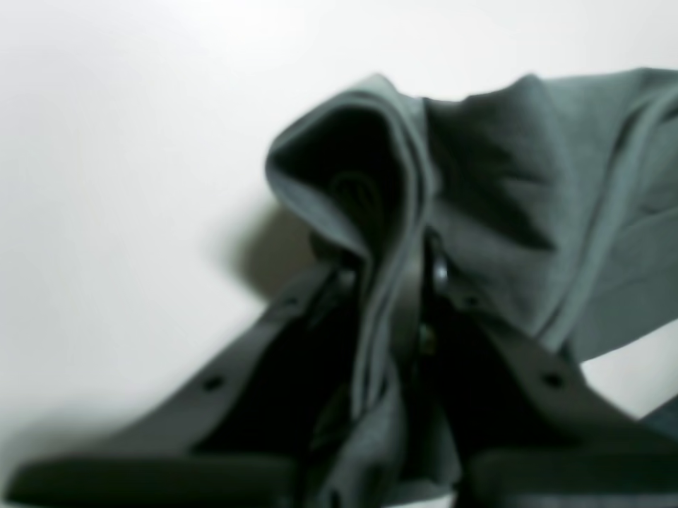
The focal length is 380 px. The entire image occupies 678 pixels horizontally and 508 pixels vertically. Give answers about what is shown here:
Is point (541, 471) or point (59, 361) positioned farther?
point (59, 361)

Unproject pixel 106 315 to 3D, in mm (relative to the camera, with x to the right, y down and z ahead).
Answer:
(-66, 18, 120)

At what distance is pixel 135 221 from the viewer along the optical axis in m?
0.119

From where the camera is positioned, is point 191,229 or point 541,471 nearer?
point 541,471

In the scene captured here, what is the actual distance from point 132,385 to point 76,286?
0.034 meters

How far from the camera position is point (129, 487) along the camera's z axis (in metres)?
0.043

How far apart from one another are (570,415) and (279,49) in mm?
125

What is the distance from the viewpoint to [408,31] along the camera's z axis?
137 mm

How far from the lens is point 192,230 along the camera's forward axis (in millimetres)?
124

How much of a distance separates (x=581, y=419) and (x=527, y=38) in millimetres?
161

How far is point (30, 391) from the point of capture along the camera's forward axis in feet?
0.383

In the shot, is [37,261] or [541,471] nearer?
[541,471]

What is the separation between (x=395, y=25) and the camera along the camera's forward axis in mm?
135

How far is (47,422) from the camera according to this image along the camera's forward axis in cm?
11.9

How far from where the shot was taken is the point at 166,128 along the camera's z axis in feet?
0.386

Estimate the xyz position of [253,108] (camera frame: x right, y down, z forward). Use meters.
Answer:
(-0.026, -0.045, 0.124)
